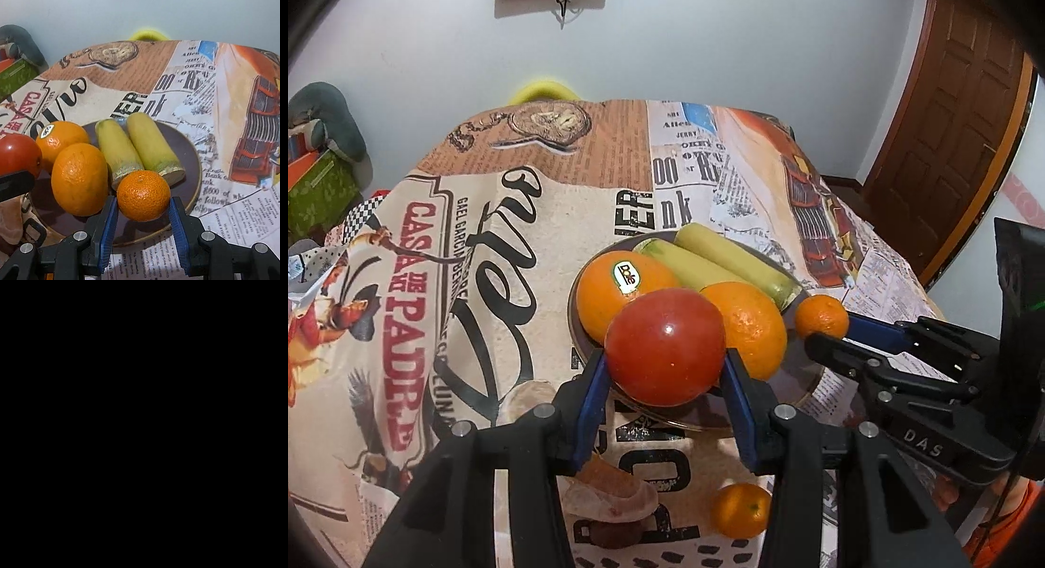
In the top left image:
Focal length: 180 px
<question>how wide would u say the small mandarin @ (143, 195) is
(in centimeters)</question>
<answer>3.5</answer>
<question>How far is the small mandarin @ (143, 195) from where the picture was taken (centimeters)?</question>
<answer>10.8</answer>
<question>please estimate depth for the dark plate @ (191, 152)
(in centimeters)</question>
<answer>19.9</answer>
